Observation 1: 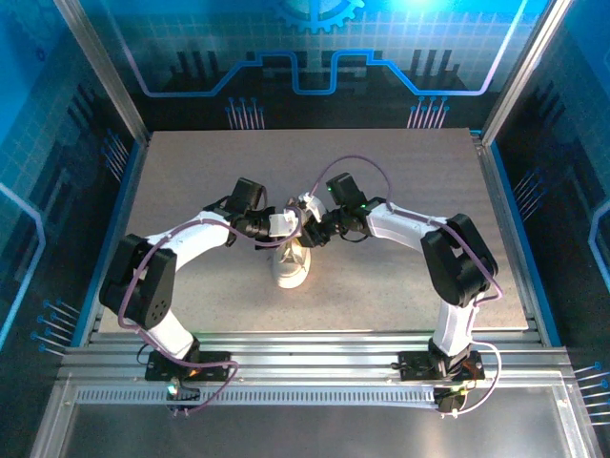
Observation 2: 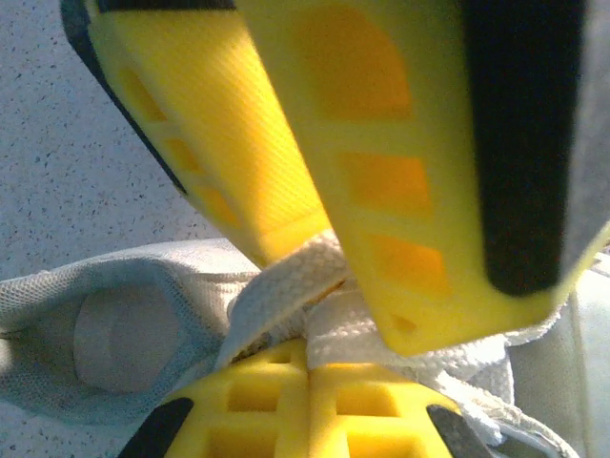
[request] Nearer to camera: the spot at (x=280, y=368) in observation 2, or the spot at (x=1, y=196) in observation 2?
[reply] The spot at (x=280, y=368) in observation 2.
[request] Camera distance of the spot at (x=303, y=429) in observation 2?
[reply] 5.7 centimeters.
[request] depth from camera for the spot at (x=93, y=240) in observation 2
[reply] 21.9 centimeters.
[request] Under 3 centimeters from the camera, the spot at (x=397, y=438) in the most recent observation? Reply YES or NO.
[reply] NO.
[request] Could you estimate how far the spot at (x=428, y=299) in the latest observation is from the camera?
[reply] 4.8 centimeters.
